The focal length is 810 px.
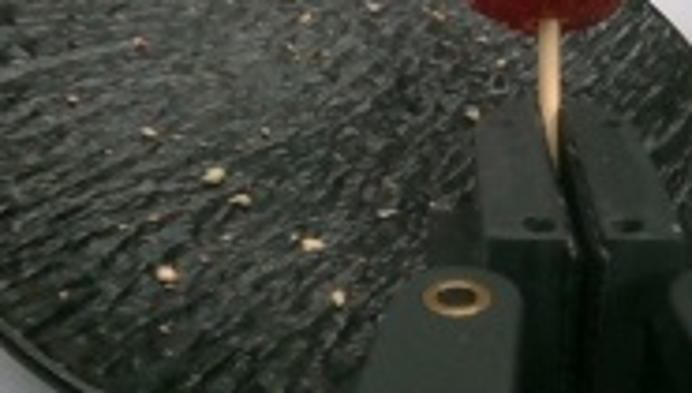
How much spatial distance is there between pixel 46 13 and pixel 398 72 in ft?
0.30

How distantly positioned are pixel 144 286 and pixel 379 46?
105 millimetres

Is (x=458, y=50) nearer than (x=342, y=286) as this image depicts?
No

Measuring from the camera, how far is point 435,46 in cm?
24.3

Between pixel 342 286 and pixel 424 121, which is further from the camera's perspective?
pixel 424 121

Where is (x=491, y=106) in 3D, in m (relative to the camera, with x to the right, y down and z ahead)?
(0.042, -0.026, 0.229)

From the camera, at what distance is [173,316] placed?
0.17m

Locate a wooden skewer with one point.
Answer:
(544,76)

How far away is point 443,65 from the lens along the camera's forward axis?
0.779 feet

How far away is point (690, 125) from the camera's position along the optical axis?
0.22 metres

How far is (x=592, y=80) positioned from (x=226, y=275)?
0.411 feet

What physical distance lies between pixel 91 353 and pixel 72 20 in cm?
10.0

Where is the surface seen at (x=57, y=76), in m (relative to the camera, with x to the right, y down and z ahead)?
(-0.068, -0.029, 0.206)

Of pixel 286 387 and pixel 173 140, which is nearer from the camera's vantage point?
pixel 286 387

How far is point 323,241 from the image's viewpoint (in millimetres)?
190

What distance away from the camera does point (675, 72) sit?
0.765 feet

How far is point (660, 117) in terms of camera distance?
0.22m

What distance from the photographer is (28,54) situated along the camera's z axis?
0.681ft
